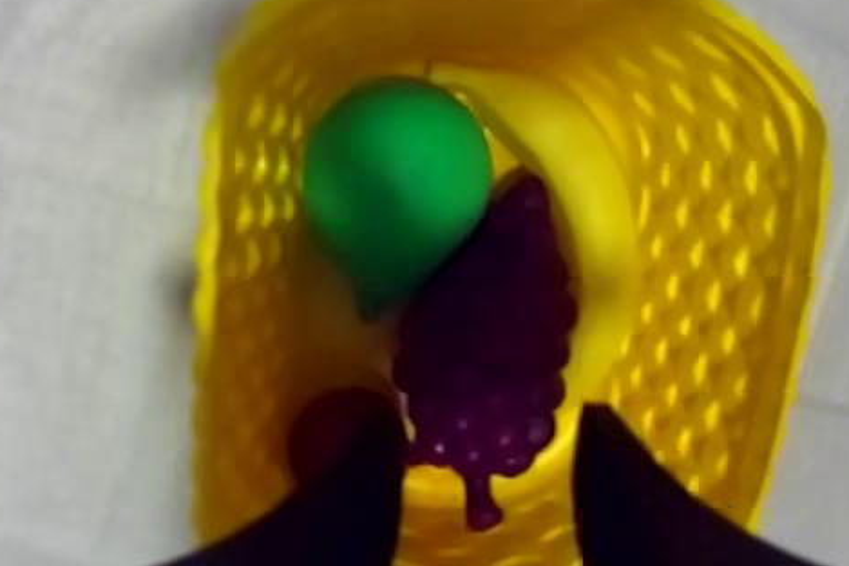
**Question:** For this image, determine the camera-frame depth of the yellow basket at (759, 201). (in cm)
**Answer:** approximately 23 cm

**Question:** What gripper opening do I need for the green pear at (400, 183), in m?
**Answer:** approximately 0.06 m

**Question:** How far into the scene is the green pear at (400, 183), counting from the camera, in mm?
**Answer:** approximately 210 mm

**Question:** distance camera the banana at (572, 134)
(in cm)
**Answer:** approximately 25 cm

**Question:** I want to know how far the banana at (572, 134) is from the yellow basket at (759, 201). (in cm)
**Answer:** approximately 7 cm

